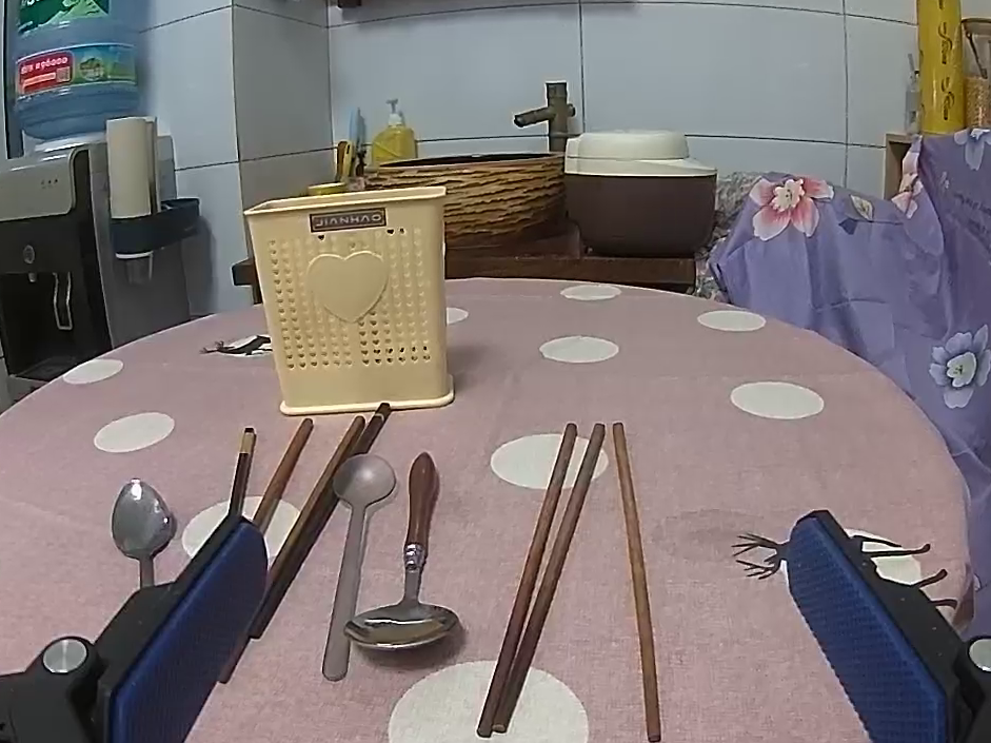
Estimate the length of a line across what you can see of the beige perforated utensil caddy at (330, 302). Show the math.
Physical span ≈ 13.3 cm
Edge pixels: (265, 307), (445, 295)
Span in the image = sqrt((445 - 265)^2 + (307 - 295)^2) = 180 px
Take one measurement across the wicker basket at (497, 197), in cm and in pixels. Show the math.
Physical span ≈ 14.8 cm
Edge pixels: (464, 157), (469, 245)
Span in the image = sqrt((469 - 464)^2 + (245 - 157)^2) = 88 px
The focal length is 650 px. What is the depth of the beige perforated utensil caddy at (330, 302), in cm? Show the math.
Distance from the camera = focal length * physical span / span in the image = 650 * 13.3 / 180 = 48.0 cm
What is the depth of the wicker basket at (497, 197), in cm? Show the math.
Distance from the camera = focal length * physical span / span in the image = 650 * 14.8 / 88 = 109.3 cm
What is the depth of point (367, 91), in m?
1.42
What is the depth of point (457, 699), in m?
0.22
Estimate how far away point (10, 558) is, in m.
0.27
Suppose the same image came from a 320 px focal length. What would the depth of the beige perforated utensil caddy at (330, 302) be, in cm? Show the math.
Distance from the camera = focal length * physical span / span in the image = 320 * 13.3 / 180 = 23.6 cm
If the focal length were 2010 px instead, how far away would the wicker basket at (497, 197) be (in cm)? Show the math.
Distance from the camera = focal length * physical span / span in the image = 2010 * 14.8 / 88 = 338.0 cm
